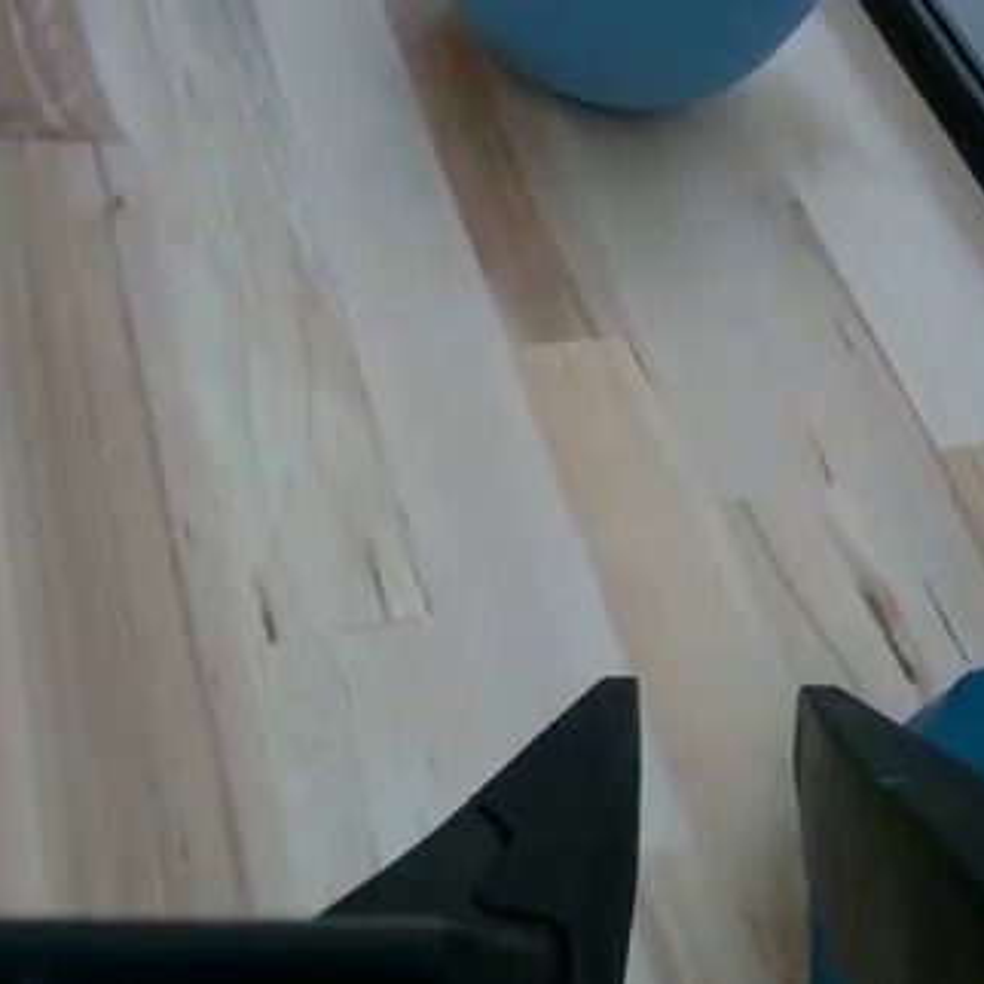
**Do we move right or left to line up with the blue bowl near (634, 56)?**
Left.

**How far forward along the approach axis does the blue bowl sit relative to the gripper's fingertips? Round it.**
25 cm.

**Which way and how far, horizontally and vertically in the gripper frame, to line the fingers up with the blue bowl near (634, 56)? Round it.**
1 cm left, 9 cm up.

